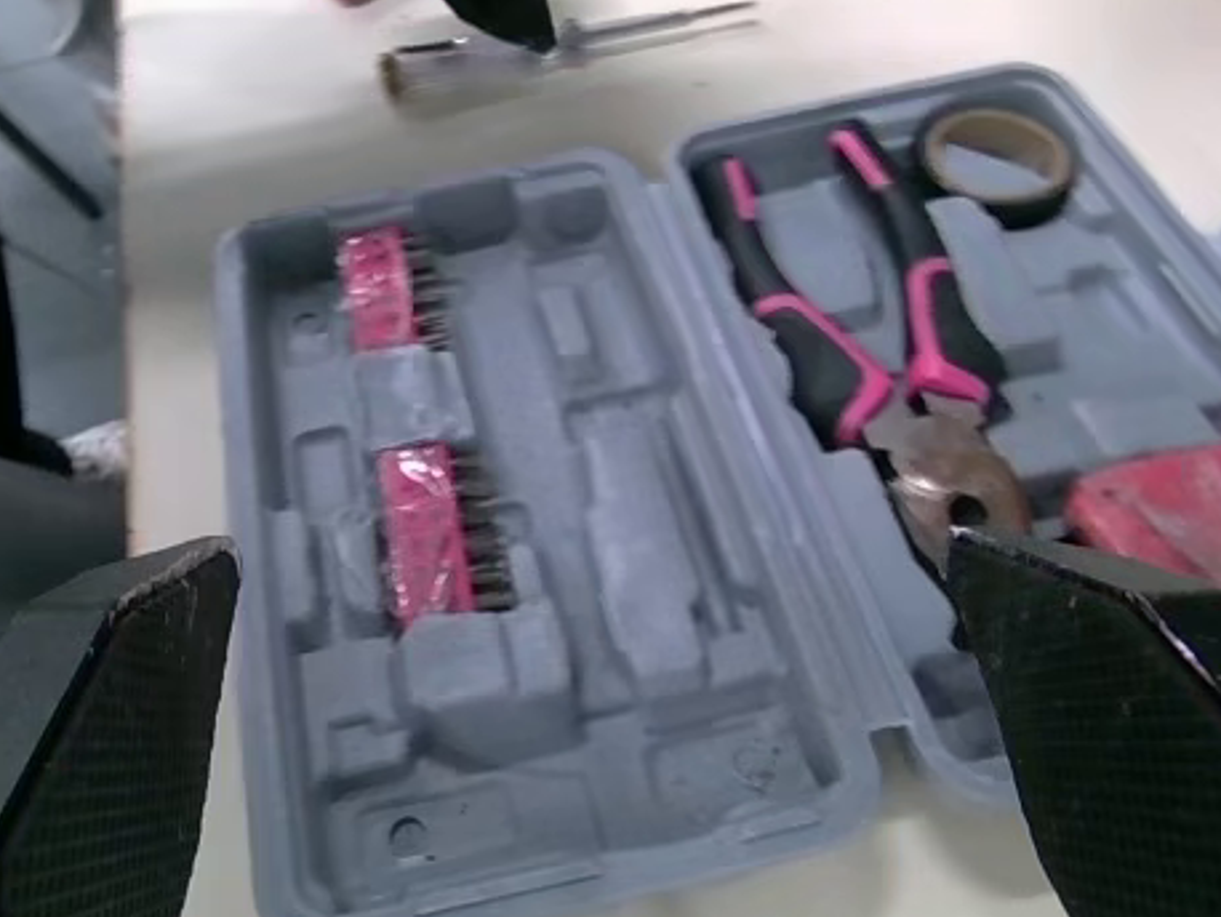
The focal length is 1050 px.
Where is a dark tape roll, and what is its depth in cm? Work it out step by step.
Location: (993, 129)
Opposite edges: (921, 125), (1068, 193)
Size in pixels = √((1068 - 921)² + (193 - 125)²) = 162 px
Real size ≈ 4.4 cm
Distance from the camera = focal length · real size / size in pixels = 1050 · 4.4 / 162 = 28.5 cm
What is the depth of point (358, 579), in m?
0.231
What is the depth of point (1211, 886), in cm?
6.5
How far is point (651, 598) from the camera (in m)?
0.221
